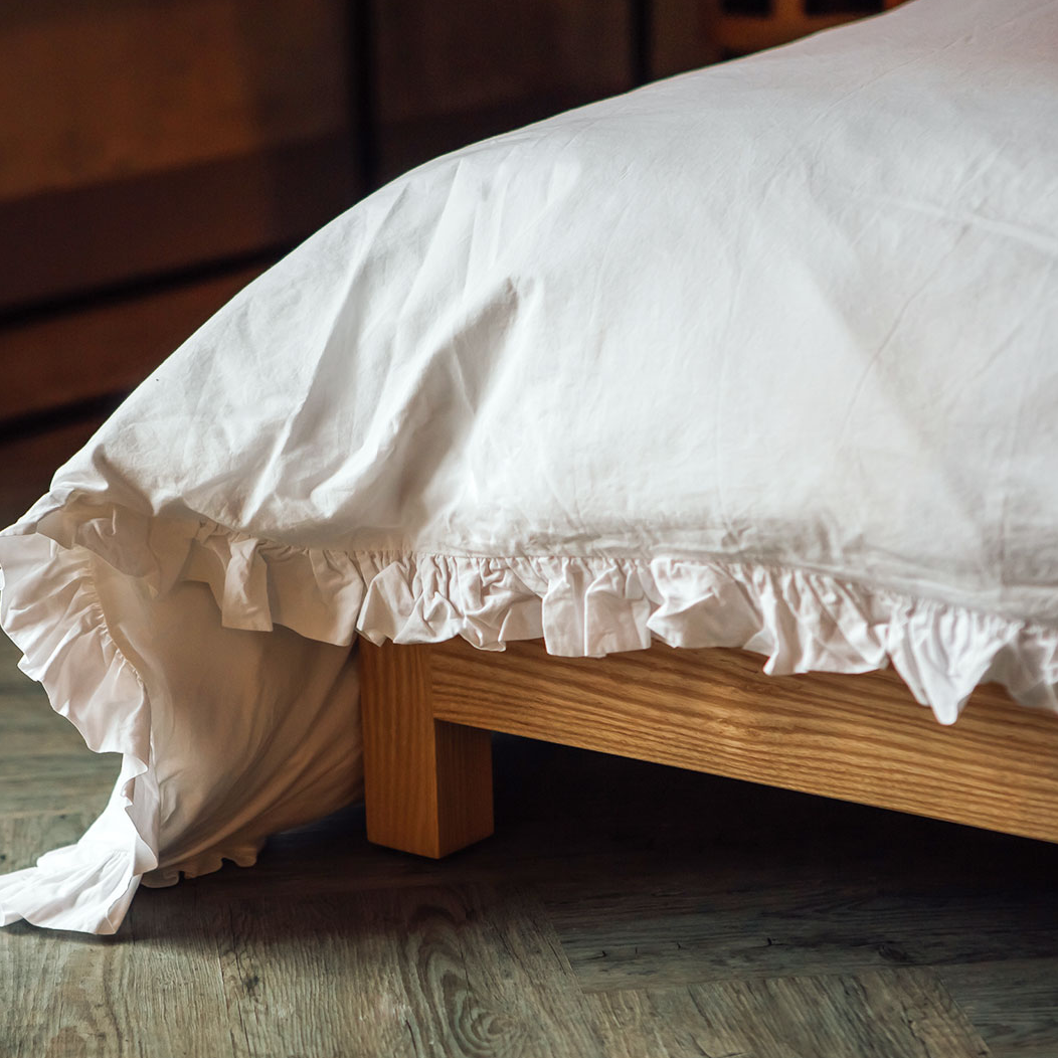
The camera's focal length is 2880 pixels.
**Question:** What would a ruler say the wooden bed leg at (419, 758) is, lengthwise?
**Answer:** 0.6 ft

